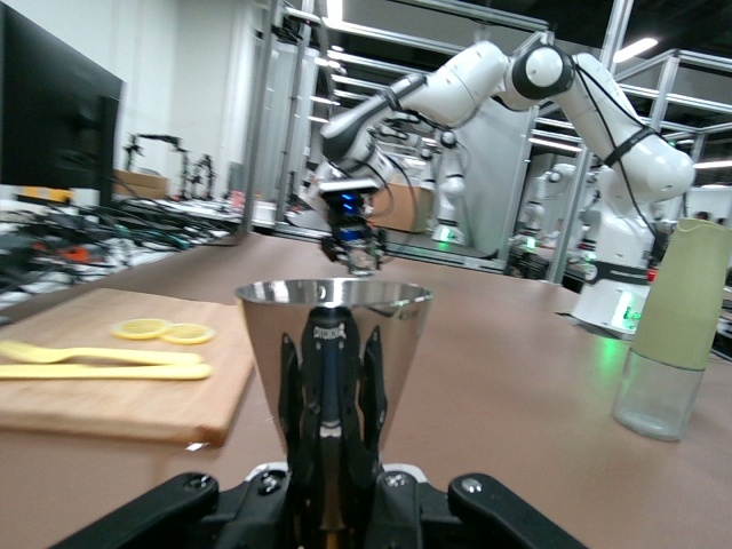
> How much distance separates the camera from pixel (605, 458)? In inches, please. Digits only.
16.2
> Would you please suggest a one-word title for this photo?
Robotics
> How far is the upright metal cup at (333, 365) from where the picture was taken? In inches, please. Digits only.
3.8
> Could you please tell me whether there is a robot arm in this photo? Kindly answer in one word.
Yes
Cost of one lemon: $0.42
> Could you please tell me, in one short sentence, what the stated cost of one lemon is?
The stated cost of one lemon is $0.42.
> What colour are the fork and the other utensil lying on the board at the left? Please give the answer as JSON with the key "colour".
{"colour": "yellow"}
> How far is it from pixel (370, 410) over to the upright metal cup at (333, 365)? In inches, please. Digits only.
0.6
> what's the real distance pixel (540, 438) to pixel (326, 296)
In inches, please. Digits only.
13.9
